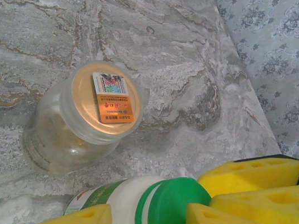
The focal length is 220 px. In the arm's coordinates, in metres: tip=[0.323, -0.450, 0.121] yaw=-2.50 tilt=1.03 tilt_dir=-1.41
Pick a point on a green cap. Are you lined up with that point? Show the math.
Green cap: pixel (173, 217)
Where the gripper would land if it went straight down: (148, 216)
Error right in the picture ≈ 0.007 m
Error up in the picture ≈ -0.001 m
Picture right, in the arm's axes = (cos(yaw), sin(yaw)) = (cos(-2.50), sin(-2.50)) = (-0.801, -0.598)
Picture up, in the arm's axes = (-sin(yaw), cos(yaw)) = (0.598, -0.801)
Move = error right · picture right + error up · picture up = 0.007 · (-0.801, -0.598) + (-0.001) · (0.598, -0.801) = (-0.006, -0.003) m
New position = tip + move = (0.323, -0.450) + (-0.006, -0.003) = (0.317, -0.453) m
Distance to move = √((-0.006)² + (-0.003)²) = 0.007 m
Lined up (within 0.02 m)? 0.007 < 0.02, so yes
